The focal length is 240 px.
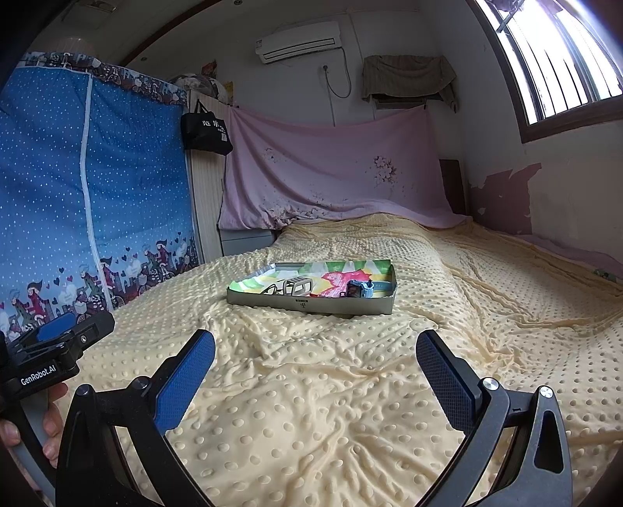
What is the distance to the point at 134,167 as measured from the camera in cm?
88.6

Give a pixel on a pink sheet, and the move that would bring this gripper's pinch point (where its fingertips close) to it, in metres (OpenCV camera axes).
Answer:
(334, 172), offset (0.167, -0.746, 1.653)

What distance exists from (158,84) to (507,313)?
1.96 metres

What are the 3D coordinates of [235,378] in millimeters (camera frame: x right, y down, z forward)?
(-96, 143, 262)

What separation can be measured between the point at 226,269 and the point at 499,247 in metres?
1.17

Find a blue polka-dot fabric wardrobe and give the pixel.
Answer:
[78, 187]

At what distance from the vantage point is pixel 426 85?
1.36 metres

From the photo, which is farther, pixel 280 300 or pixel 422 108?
pixel 422 108

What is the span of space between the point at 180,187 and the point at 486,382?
1535 mm

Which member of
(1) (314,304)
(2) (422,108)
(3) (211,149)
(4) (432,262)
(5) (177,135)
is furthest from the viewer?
(2) (422,108)

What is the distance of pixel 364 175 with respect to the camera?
1.74 meters

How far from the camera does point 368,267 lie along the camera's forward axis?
0.63m

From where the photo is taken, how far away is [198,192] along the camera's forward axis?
1487mm

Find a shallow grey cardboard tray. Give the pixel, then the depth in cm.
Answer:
[312,305], 43.6 cm

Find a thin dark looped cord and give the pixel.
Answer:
(270, 290)

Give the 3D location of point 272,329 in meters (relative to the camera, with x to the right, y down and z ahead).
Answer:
(-0.066, 0.110, 0.382)

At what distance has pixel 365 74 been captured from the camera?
1492 mm

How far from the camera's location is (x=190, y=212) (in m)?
1.33

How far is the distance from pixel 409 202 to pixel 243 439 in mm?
1821

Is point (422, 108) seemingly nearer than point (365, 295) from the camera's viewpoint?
No

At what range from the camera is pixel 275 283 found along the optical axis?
62.9 cm
